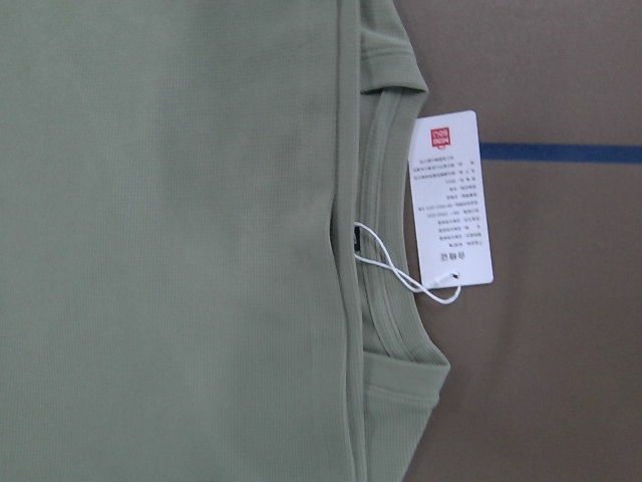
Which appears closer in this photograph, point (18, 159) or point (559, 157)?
point (559, 157)

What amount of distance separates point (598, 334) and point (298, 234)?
0.18 meters

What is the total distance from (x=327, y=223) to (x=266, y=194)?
0.04 metres

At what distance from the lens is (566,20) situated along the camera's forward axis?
0.26 m

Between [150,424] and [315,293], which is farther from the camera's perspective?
[150,424]

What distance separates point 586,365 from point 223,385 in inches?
8.46

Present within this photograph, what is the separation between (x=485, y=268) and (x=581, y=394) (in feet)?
0.29

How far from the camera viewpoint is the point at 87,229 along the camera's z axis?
0.996 ft

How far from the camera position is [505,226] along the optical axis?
26.5 cm

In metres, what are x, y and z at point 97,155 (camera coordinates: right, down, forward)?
(-0.145, -0.054, 0.299)

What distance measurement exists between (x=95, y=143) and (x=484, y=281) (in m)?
0.26

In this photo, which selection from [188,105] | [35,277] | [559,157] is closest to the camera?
[559,157]

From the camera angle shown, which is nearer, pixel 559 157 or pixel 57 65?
pixel 559 157

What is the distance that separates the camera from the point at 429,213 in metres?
0.27

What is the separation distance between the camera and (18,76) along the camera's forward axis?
0.31 metres

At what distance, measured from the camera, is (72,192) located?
0.30 metres

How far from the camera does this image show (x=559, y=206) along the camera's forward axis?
0.26 m

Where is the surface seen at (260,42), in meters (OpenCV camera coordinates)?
(-0.037, -0.119, 0.280)

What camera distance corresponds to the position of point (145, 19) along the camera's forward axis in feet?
0.96

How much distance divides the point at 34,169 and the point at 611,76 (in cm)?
35.6

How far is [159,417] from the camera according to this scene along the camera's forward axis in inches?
11.84

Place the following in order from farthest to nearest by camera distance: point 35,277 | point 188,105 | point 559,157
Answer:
point 35,277 → point 188,105 → point 559,157

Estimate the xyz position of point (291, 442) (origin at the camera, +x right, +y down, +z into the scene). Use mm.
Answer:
(-19, 125, 286)
